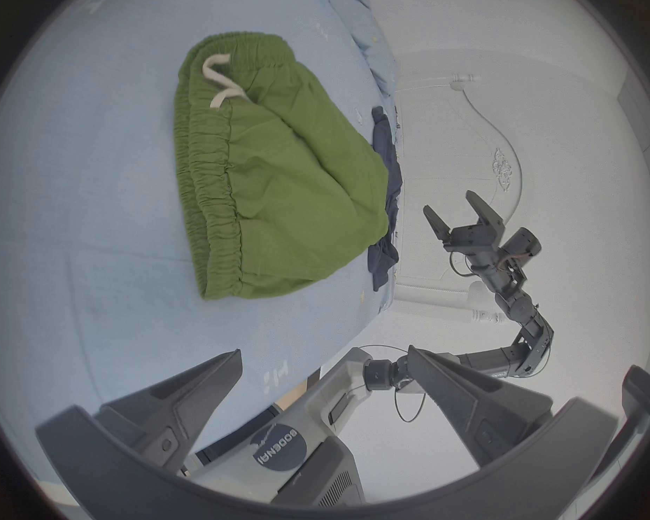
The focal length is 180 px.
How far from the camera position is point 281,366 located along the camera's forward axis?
0.22 metres

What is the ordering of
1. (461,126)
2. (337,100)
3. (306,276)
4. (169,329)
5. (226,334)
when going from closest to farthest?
(169,329) < (226,334) < (306,276) < (337,100) < (461,126)

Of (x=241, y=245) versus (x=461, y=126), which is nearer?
(x=241, y=245)

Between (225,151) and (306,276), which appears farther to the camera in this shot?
(306,276)

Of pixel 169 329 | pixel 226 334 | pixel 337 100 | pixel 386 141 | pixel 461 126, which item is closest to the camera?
pixel 169 329

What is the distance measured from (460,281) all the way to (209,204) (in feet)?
3.00

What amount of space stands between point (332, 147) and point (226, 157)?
0.418 ft

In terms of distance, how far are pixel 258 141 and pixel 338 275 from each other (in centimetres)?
26.3

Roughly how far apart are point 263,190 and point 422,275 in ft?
2.70

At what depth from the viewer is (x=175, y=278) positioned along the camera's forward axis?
0.360 ft

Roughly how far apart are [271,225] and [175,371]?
155mm

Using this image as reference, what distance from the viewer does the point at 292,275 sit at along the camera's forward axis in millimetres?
197

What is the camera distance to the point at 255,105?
4.59 inches

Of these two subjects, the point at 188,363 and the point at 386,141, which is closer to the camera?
the point at 188,363

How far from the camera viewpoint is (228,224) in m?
0.12

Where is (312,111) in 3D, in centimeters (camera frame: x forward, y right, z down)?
(14.7, -1.2, -14.5)

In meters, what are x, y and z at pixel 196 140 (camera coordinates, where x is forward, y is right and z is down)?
(0.097, -0.090, -0.084)

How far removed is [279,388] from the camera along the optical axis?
0.701 ft

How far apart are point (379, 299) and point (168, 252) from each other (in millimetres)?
651

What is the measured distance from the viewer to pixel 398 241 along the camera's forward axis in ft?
2.76

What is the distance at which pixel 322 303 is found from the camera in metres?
0.30

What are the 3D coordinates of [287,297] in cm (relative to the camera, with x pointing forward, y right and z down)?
(22.2, -4.8, 4.7)

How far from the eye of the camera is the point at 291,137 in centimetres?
15.0
